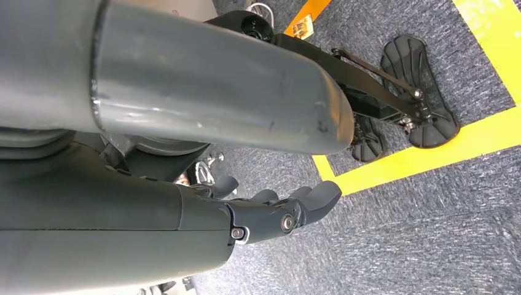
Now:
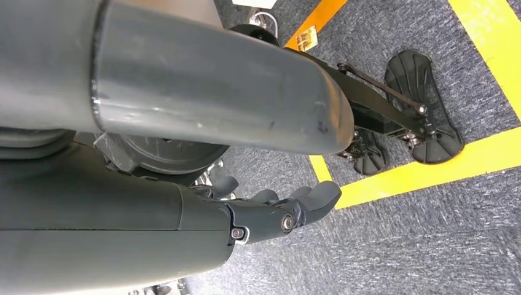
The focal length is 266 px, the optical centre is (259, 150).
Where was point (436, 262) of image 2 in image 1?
[434, 245]
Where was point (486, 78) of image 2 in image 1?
[480, 60]
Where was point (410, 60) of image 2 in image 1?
[405, 45]
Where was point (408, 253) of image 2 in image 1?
[407, 238]
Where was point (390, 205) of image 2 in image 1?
[388, 191]
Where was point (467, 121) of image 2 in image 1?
[462, 104]
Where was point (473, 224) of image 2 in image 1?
[470, 206]
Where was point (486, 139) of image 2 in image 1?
[482, 121]
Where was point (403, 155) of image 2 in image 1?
[400, 141]
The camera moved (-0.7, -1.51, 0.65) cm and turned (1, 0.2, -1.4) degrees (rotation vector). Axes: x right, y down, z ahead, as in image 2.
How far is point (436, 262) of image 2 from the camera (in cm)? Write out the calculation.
Same point in image 1: (434, 245)
Lens distortion: small
With the camera's turn undone = (434, 245) rotated by (-1, -0.2, 1.4) degrees = (431, 254)
Disparity in y = 254 - 262 = -8 px, too small to triangulate
Depth by eye ≈ 63.9 cm
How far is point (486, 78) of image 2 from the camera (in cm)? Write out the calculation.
Same point in image 1: (480, 60)
Lens distortion: small
With the camera's turn undone = (480, 60) rotated by (-1, -0.2, 1.4) degrees = (479, 71)
Disparity in x = 479 - 486 = -7 px, too small to triangulate
Depth by eye ≈ 49.2 cm
